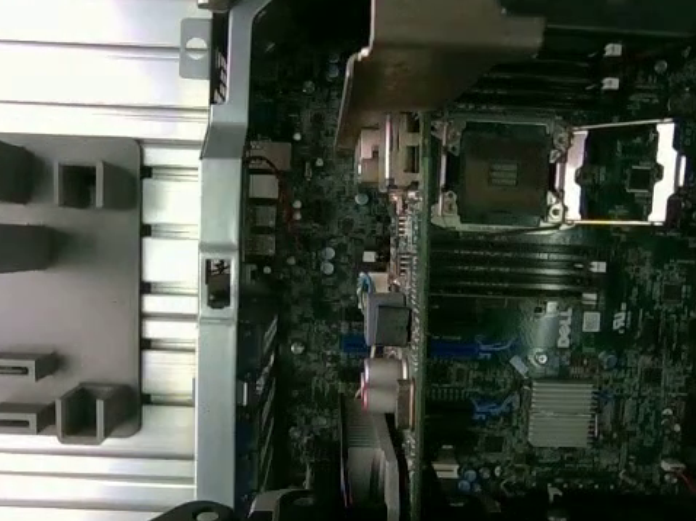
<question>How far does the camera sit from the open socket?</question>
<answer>372 millimetres</answer>
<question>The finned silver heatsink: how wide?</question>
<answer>44 millimetres</answer>
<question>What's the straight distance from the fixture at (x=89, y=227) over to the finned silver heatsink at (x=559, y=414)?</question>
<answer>343 millimetres</answer>
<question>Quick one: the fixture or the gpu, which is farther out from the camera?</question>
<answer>the fixture</answer>
